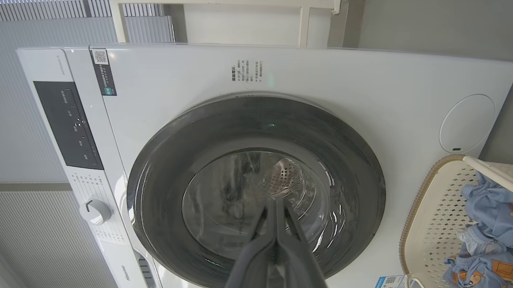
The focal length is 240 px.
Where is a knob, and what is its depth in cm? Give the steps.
Position in the image: (94, 210)
Opposite edges: (85, 202), (104, 221)
Apparent size = √((104 - 85)² + (221 - 202)²) = 27 px
True size ≈ 4.9 cm
Distance from the camera = focal length · true size / apparent size = 240 · 4.9 / 27 = 43.6 cm
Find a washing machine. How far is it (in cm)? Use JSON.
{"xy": [199, 129], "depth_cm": 34.3}
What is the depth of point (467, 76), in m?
0.360
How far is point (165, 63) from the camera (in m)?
0.330
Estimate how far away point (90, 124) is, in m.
0.366
